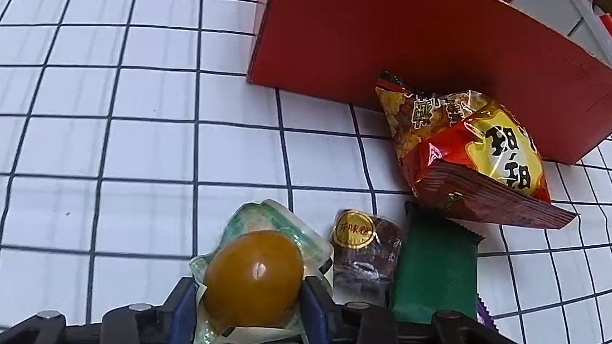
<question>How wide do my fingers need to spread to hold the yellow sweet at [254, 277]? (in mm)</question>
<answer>36 millimetres</answer>
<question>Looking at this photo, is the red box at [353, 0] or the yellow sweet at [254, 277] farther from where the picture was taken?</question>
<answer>the red box</answer>
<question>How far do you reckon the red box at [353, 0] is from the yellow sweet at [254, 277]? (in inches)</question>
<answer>5.3 inches</answer>
